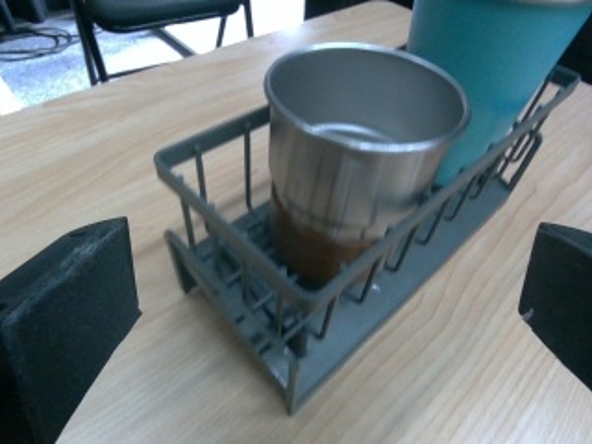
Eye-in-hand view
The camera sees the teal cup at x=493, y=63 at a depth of 0.181 metres.
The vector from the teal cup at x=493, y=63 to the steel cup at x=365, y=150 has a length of 0.097 metres.
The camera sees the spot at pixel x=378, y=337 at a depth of 0.227 metres.
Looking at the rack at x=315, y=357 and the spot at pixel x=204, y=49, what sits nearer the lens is the rack at x=315, y=357.
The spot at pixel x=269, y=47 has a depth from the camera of 0.457 metres.
